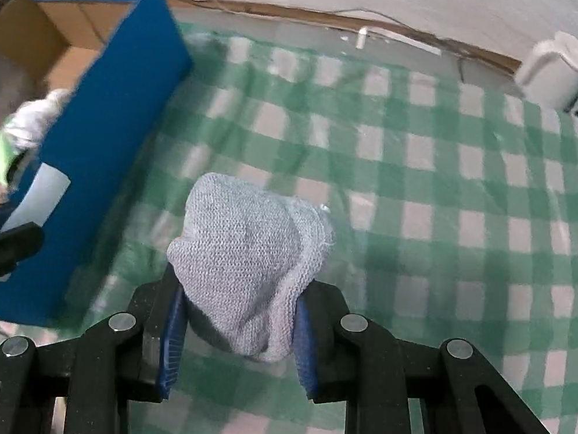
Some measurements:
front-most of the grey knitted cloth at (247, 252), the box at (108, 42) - the grey knitted cloth
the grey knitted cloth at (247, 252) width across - 0.038 m
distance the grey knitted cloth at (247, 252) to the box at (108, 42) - 0.217 m
